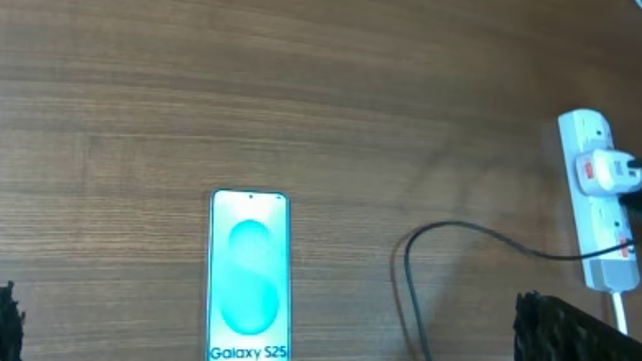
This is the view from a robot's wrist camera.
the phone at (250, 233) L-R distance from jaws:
left: 24 millimeters
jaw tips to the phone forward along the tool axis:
305 millimeters
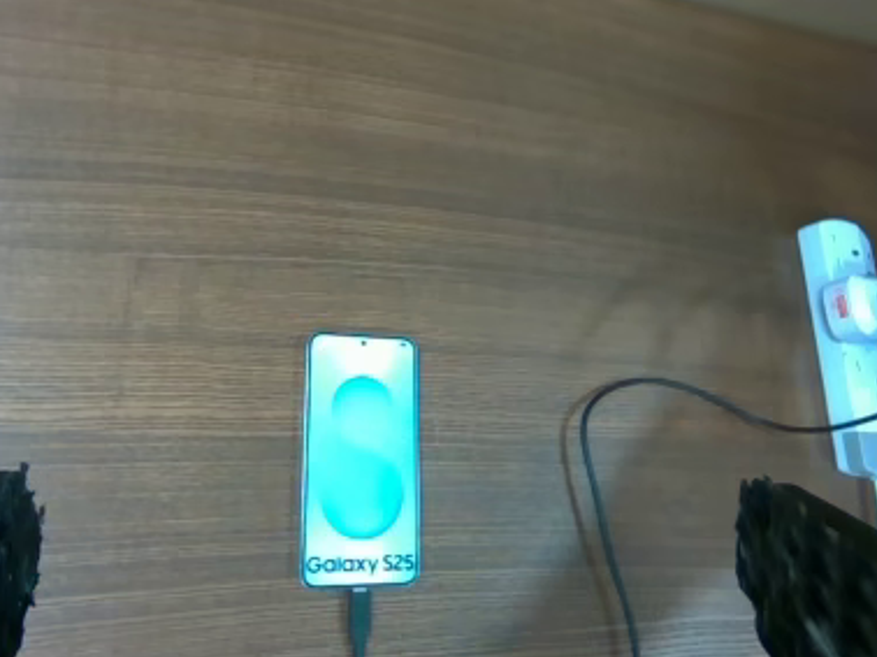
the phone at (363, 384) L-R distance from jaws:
left: 25 millimeters
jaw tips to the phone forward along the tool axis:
310 millimeters
